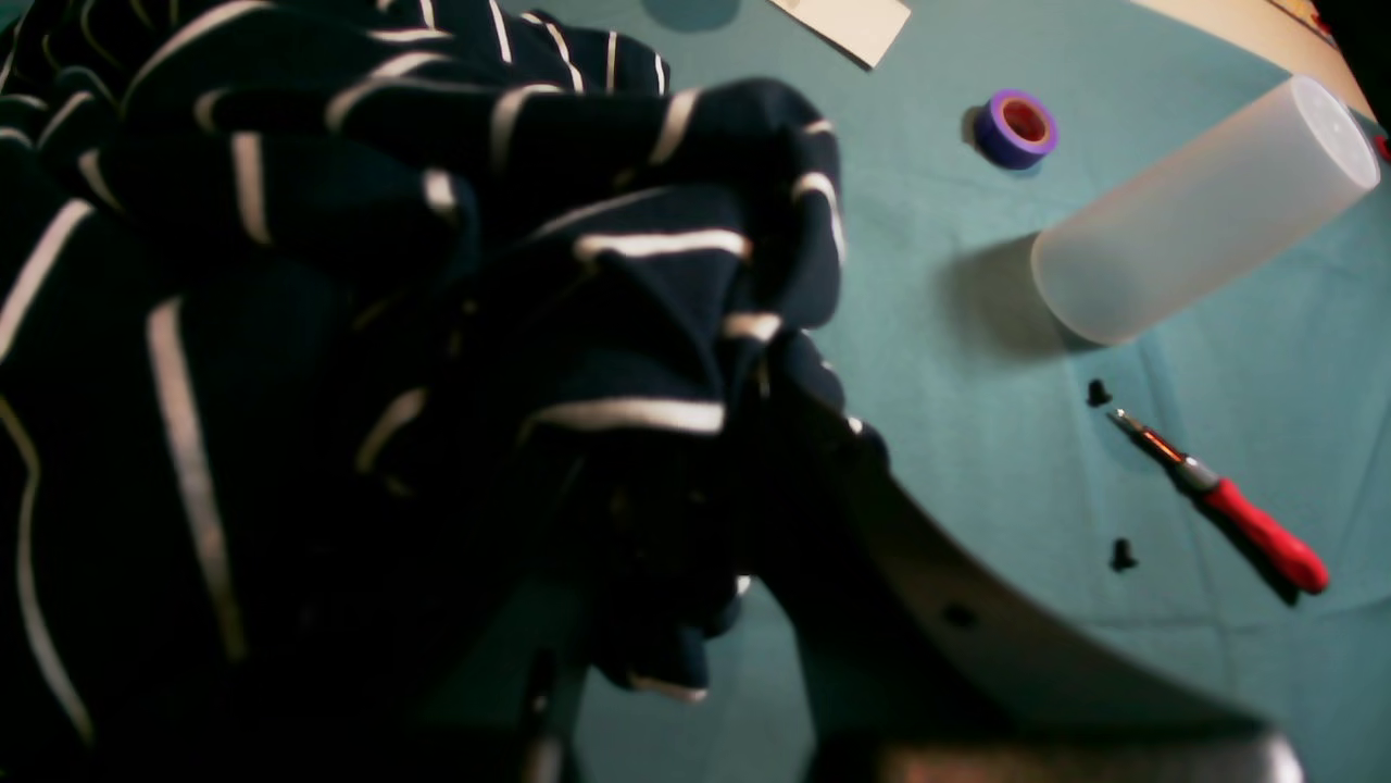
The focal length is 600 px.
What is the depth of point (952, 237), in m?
0.34
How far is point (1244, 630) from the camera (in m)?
0.30
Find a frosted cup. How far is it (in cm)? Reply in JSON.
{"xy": [1197, 219], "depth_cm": 27.7}
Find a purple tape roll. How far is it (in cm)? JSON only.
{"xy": [1015, 123], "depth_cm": 38.3}
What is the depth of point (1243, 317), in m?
0.40
